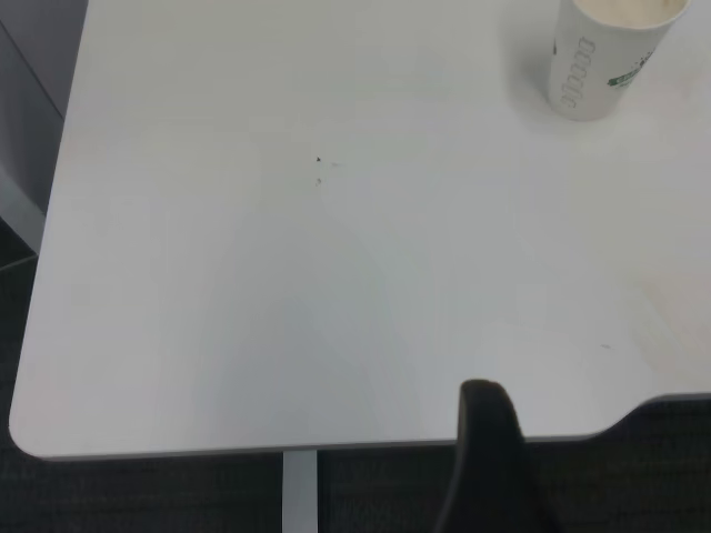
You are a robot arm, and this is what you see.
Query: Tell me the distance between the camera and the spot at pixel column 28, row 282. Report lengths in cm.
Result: 150.9 centimeters
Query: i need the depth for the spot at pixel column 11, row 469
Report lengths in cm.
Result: 135.8 centimeters
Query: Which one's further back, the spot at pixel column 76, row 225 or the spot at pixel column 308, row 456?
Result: The spot at pixel column 308, row 456
